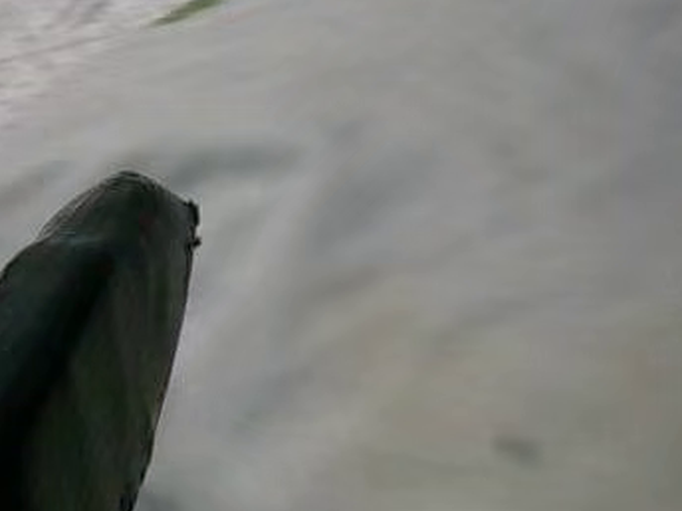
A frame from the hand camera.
Measured from the camera, the closer of the surface at column 431, row 408 and the surface at column 179, row 92 is the surface at column 431, row 408.
Of the surface at column 314, row 195 and the surface at column 340, row 16, the one in front from the camera's view is the surface at column 314, row 195.
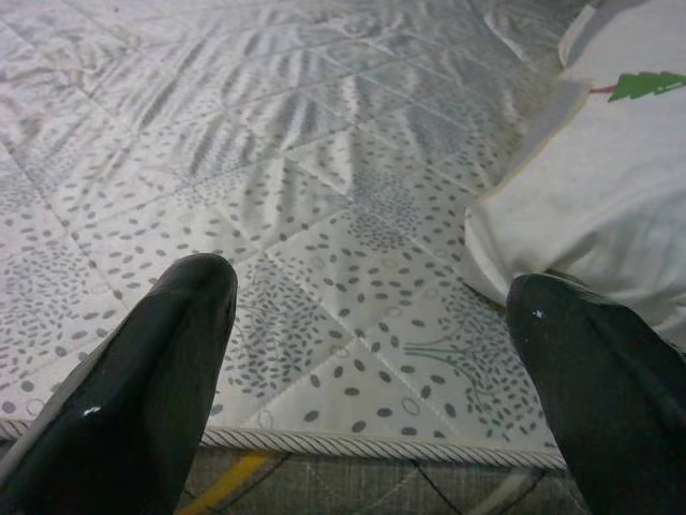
Measured from the camera, the closer of the surface at column 408, row 437 and the surface at column 258, row 223 is the surface at column 408, row 437.
Of the surface at column 355, row 112 and the surface at column 596, row 352, the one in front from the camera's view is the surface at column 596, row 352.
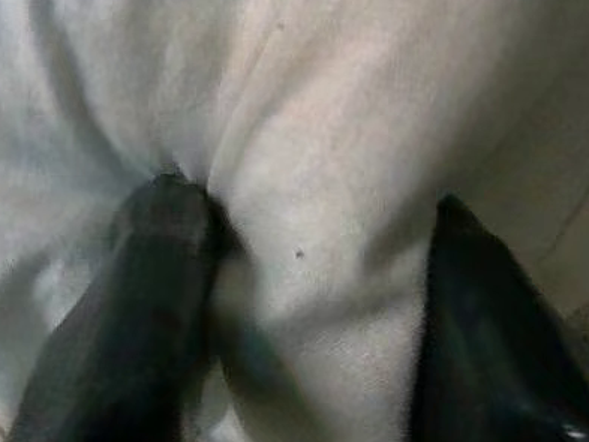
Of the surface at column 60, row 219 and the surface at column 364, row 87, the one in front from the camera's view is the surface at column 364, row 87.
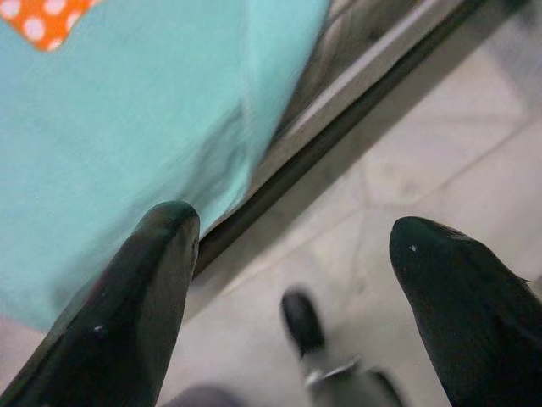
Of the surface at column 378, row 274 and the surface at column 493, row 276, the one in front from the camera's view is the surface at column 493, row 276.
